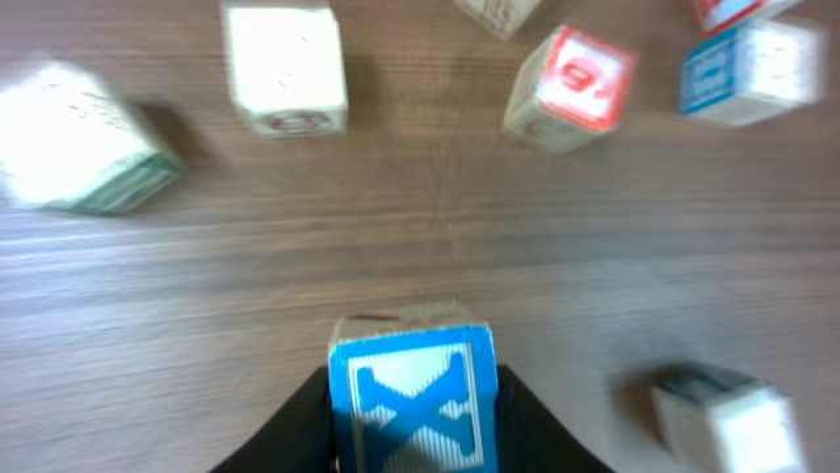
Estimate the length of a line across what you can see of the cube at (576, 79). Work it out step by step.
True span ~ 4.1 cm
Edges: (542, 149), (596, 41)
Apparent span = sqrt((596 - 542)**2 + (149 - 41)**2) = 121 px
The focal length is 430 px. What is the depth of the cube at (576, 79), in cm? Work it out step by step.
Depth = focal length * true span / apparent span = 430 * 4.1 / 121 = 14.6 cm
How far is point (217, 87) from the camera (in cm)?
14.3
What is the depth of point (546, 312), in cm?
16.4
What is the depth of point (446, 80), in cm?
16.1
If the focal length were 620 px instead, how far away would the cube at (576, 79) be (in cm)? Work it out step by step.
Depth = focal length * true span / apparent span = 620 * 4.1 / 121 = 21.0 cm
